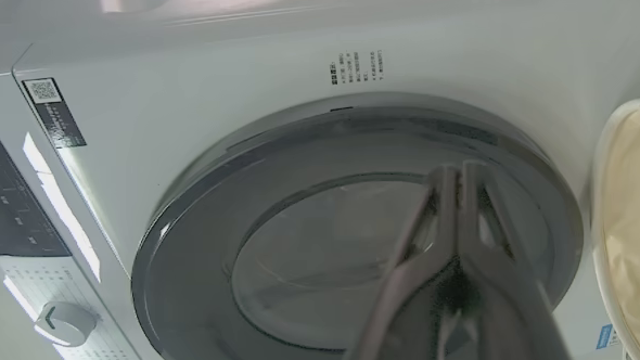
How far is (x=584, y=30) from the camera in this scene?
17.36 inches

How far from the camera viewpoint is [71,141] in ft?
1.650

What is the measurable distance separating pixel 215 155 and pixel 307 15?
0.149 meters

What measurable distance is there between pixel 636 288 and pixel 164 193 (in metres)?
0.506

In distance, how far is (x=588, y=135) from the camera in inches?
20.36

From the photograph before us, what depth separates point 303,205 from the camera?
568 mm

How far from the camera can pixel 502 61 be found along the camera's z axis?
0.464m

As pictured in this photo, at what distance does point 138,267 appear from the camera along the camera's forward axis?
55.3 cm

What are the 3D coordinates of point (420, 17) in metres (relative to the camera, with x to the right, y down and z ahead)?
(0.084, -0.140, 0.451)

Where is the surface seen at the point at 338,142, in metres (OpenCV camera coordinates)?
(0.017, -0.033, 0.488)

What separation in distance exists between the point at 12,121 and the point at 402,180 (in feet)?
1.067

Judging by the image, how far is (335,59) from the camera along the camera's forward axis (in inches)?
18.42

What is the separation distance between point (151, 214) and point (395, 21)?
292mm

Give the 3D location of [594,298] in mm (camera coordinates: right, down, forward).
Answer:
(365, 166, 685)

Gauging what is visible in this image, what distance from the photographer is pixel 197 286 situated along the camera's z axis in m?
0.600

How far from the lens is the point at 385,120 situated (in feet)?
1.548

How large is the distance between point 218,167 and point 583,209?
15.18 inches

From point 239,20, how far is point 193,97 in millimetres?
76

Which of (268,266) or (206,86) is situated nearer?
(206,86)

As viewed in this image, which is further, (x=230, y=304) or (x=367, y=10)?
(x=230, y=304)

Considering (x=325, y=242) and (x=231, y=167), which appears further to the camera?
(x=325, y=242)
